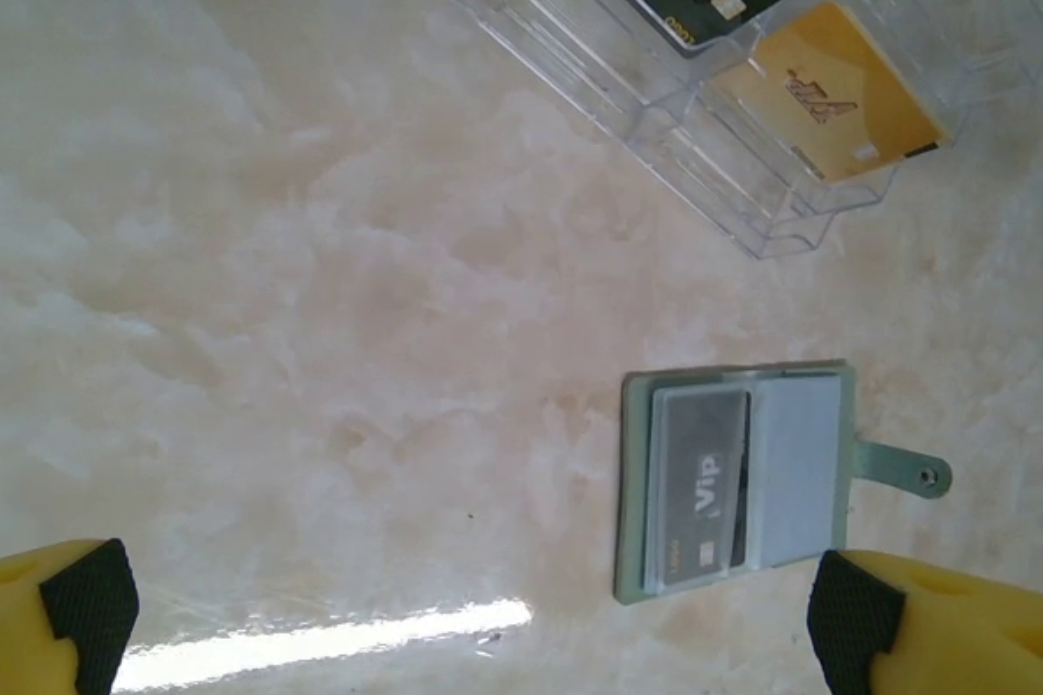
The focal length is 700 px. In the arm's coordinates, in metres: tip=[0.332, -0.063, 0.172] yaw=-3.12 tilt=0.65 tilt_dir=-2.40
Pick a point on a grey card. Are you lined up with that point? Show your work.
Grey card: at (699, 485)
Spot straight below the gripper: (236, 409)
Error right in the picture ≈ 0.206 m
Error up in the picture ≈ -0.050 m
Picture right, in the arm's axes = (cos(yaw), sin(yaw)) = (cos(-3.12), sin(-3.12)) = (-1.000, -0.022)
Picture up, in the arm's axes = (-sin(yaw), cos(yaw)) = (0.022, -1.000)
Move = error right · picture right + error up · picture up = 0.206 · (-1.000, -0.022) + (-0.050) · (0.022, -1.000) = (-0.207, 0.045) m
New position = tip + move = (0.332, -0.063) + (-0.207, 0.045) = (0.125, -0.018) m
Distance to move = √((-0.207)² + 0.045²) = 0.212 m
Lined up (within 0.02 m)? 0.212 ≥ 0.02, so no
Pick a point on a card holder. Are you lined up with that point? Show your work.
Card holder: at (738, 478)
Spot straight below the gripper: (236, 409)
Error right in the picture ≈ 0.232 m
Error up in the picture ≈ -0.050 m
Picture right, in the arm's axes = (cos(yaw), sin(yaw)) = (cos(-3.12), sin(-3.12)) = (-1.000, -0.022)
Picture up, in the arm's axes = (-sin(yaw), cos(yaw)) = (0.022, -1.000)
Move = error right · picture right + error up · picture up = 0.232 · (-1.000, -0.022) + (-0.050) · (0.022, -1.000) = (-0.233, 0.045) m
New position = tip + move = (0.332, -0.063) + (-0.233, 0.045) = (0.099, -0.018) m
Distance to move = √((-0.233)² + 0.045²) = 0.237 m
Lined up (within 0.02 m)? 0.237 ≥ 0.02, so no
